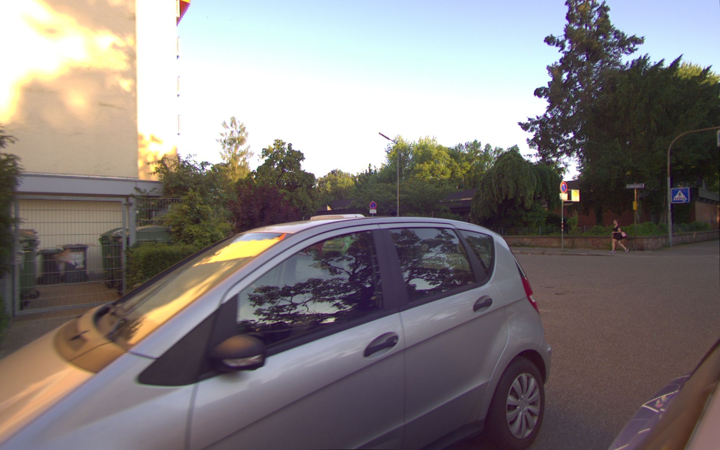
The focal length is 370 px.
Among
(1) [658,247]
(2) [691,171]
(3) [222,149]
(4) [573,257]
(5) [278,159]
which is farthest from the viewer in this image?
(3) [222,149]

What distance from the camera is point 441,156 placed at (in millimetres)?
63761

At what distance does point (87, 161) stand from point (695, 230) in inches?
1282

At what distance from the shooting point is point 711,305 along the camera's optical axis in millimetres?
6508

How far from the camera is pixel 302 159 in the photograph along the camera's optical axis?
50649 millimetres

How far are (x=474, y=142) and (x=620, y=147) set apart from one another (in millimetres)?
50281

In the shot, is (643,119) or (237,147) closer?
(643,119)

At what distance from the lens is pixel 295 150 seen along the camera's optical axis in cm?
5196

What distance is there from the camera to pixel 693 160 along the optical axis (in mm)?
22968

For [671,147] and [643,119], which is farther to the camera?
[671,147]

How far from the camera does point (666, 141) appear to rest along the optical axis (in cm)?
2200

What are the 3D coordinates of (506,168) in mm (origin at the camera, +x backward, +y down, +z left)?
(-23578, -3155, -9551)

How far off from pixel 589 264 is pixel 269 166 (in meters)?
41.6

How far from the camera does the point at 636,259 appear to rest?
47.4 feet

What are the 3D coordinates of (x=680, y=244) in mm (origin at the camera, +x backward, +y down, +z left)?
(-20969, 1291, -18324)

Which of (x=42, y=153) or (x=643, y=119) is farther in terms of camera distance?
(x=643, y=119)

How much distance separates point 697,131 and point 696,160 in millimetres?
3695

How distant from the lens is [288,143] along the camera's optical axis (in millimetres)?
51968

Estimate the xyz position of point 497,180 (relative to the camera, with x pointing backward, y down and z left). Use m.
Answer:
(-23.65, -2.49, -9.00)

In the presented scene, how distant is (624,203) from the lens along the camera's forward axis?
89.2 ft

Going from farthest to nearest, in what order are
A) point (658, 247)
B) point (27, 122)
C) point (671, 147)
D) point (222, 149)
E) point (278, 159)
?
point (222, 149) > point (278, 159) > point (671, 147) > point (658, 247) > point (27, 122)

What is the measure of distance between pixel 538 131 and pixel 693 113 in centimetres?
1141

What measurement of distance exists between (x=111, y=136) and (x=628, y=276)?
52.4ft
